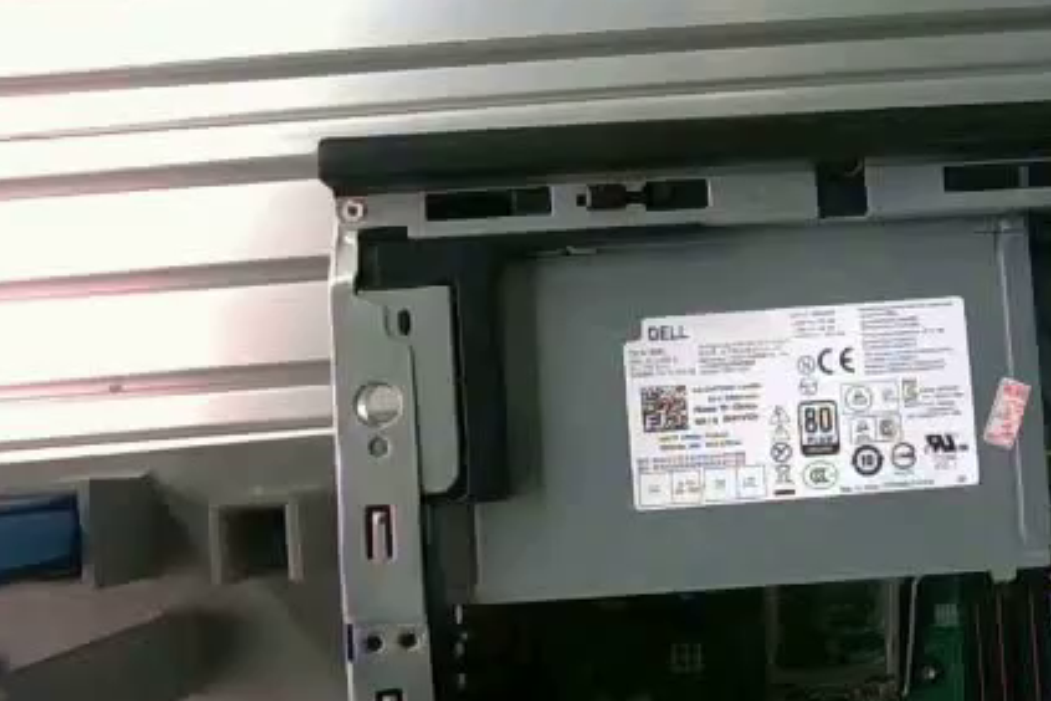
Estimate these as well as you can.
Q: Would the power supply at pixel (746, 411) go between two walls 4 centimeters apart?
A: no
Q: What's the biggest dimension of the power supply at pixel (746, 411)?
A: 11.2 centimeters
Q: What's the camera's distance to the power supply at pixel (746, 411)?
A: 22.0 centimeters
